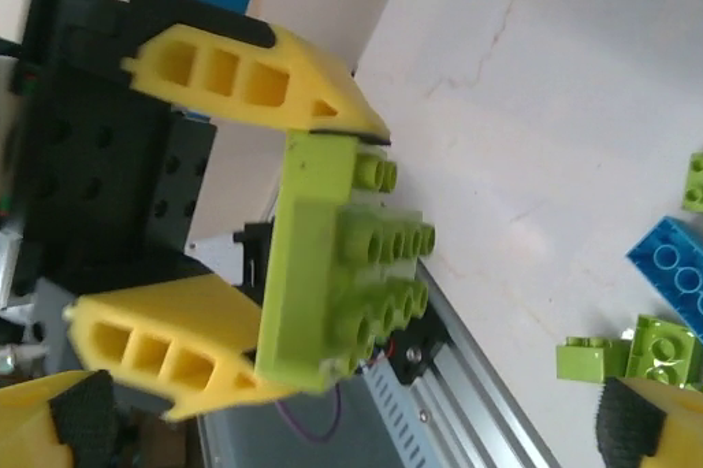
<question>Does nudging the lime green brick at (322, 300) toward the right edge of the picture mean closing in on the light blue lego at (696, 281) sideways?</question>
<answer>yes</answer>
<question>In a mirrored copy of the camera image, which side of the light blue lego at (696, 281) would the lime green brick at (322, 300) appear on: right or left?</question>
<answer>right</answer>
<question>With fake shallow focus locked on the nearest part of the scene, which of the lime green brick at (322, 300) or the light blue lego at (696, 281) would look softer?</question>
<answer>the light blue lego</answer>
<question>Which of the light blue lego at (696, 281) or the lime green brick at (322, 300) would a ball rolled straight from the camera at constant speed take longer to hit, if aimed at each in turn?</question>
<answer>the light blue lego</answer>
